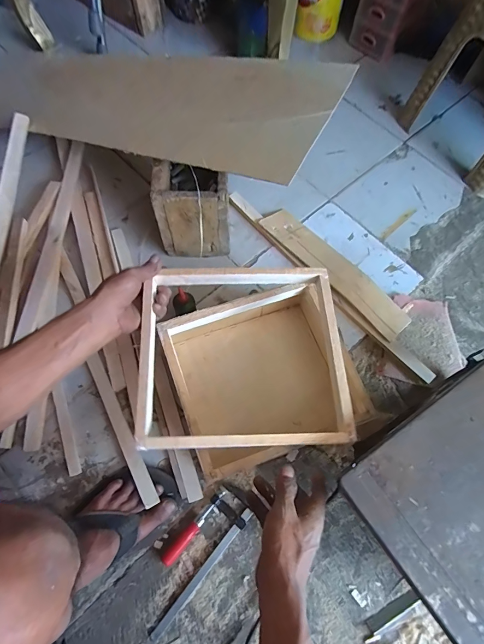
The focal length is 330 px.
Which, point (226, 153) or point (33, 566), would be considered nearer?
point (33, 566)

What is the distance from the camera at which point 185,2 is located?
1072 millimetres

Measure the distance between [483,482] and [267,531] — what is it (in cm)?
25.5

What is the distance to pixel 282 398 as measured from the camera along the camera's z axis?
1.985ft

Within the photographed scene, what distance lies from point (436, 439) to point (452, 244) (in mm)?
591

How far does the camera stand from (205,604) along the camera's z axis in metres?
0.48

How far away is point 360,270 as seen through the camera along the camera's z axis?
0.76 meters

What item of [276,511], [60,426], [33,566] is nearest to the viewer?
[33,566]

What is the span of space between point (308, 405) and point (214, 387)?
17.8cm

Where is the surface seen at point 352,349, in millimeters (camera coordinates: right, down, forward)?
(231, 62, 688)

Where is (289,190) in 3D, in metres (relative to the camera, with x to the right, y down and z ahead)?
(0.114, -0.303, 0.833)

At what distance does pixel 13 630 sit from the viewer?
0.501ft

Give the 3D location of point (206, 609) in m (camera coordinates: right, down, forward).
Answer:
(-0.057, 0.465, 0.480)

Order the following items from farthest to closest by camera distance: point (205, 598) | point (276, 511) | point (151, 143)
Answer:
point (151, 143) → point (205, 598) → point (276, 511)

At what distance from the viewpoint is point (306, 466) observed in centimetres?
58.5

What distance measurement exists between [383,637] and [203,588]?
294 mm

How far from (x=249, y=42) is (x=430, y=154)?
546mm

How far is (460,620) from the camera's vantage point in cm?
29.9

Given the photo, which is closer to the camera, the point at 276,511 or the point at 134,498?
the point at 276,511

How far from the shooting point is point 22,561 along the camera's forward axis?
0.566ft

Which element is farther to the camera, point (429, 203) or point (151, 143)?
point (429, 203)

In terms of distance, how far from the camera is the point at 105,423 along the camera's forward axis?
0.59 m

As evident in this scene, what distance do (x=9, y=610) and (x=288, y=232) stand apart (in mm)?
745
